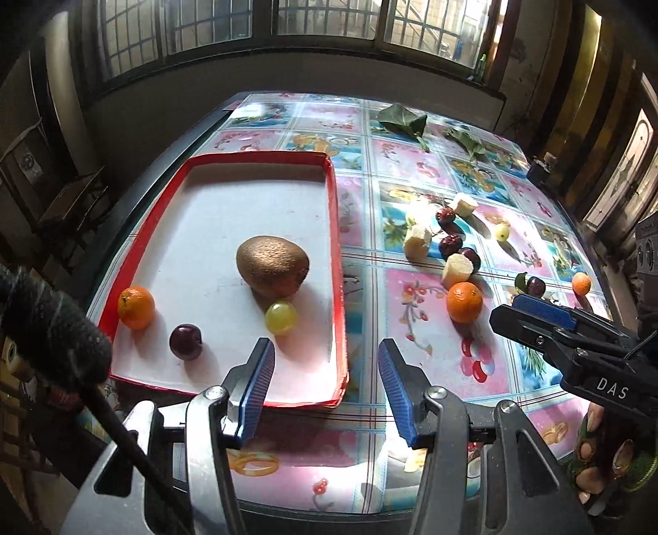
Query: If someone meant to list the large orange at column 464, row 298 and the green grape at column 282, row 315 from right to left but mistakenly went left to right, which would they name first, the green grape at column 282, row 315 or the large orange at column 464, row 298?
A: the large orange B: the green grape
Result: B
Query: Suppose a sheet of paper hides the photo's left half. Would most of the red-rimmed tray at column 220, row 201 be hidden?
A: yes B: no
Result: A
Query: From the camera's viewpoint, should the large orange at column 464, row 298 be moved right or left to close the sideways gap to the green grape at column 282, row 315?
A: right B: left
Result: B
